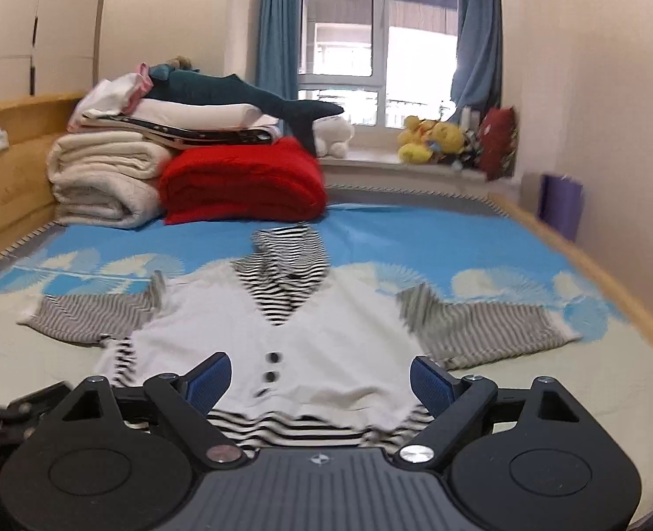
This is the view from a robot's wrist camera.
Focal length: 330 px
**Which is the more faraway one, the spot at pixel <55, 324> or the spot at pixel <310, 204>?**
The spot at pixel <310, 204>.

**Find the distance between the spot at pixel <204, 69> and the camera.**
Roughly 1.31 m.

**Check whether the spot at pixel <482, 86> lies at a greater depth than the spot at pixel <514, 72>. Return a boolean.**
True

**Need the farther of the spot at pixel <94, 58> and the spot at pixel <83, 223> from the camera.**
The spot at pixel <94, 58>.

